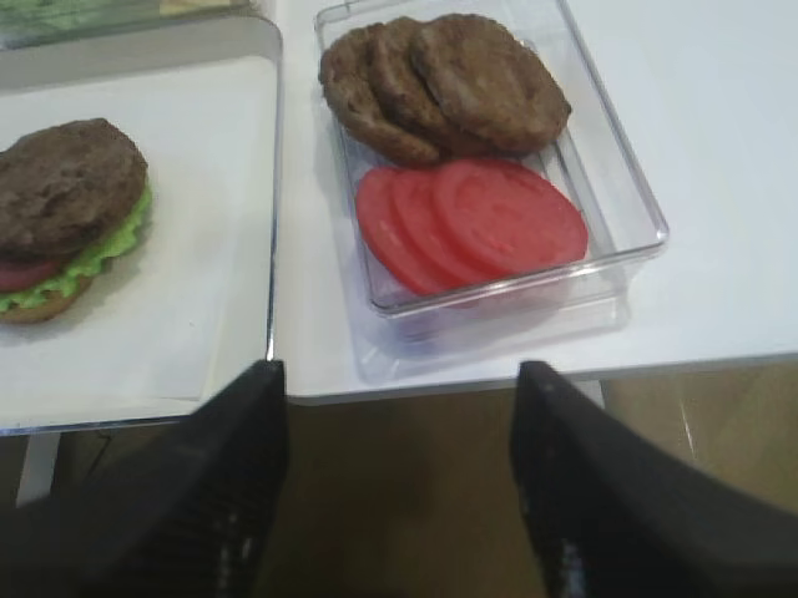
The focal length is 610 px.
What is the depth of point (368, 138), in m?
0.297
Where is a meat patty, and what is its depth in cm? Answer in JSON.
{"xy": [489, 81], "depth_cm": 31.2}
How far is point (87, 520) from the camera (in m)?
0.062
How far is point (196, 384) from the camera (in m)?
0.311
